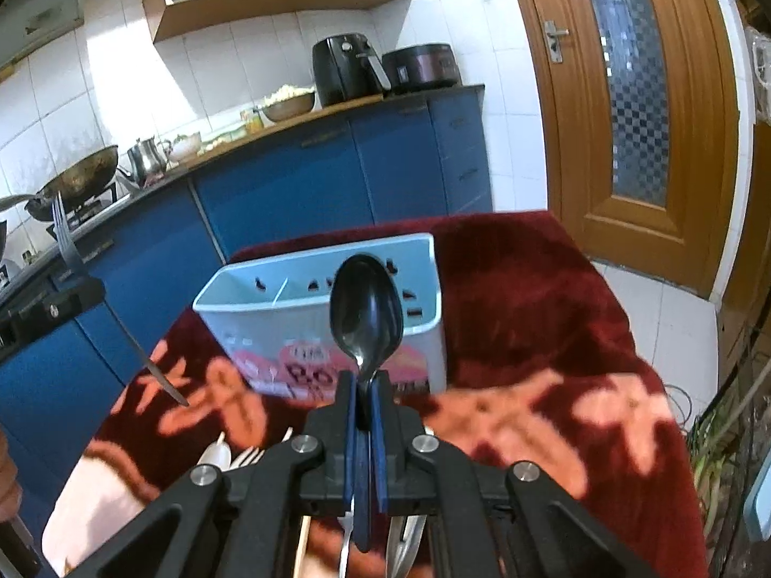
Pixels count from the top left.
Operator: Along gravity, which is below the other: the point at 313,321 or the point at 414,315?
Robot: The point at 414,315 is lower.
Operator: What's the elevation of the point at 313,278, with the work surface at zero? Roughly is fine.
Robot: Its height is 8 cm.
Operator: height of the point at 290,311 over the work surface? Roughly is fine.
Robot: Its height is 10 cm.
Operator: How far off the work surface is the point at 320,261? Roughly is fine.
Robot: It's 10 cm up.
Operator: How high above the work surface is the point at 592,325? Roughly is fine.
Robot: Its height is 0 cm.
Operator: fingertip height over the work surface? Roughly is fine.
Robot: The tips are 11 cm up.
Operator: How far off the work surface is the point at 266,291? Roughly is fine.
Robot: Its height is 7 cm.
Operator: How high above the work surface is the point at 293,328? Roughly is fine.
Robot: Its height is 8 cm.
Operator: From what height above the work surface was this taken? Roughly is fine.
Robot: It's 21 cm up.
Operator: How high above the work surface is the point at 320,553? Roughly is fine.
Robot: It's 0 cm up.
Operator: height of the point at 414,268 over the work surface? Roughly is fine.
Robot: Its height is 8 cm.
